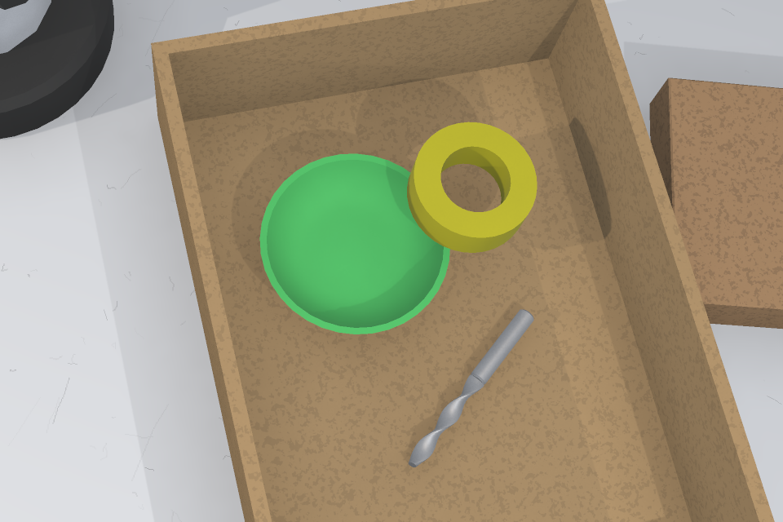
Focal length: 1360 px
**Question:** Looking at this photo, what's the depth of the point at (306, 44)? Tell me briefly.
**Answer:** Depth: 594 mm.

**Question:** What depth would a depth sensor at the camera report for the bowl @ (350, 245)? Tell me briefly.
**Answer:** 626 mm, roughly.

**Question:** If I'm looking through this camera, how far away is the point at (151, 92)? Tell me briefly.
**Answer:** I'd say 645 mm.

**Question:** Along the viewing direction, how far away is the point at (475, 115)? Tell me briefly.
**Answer:** Looks like 659 mm.

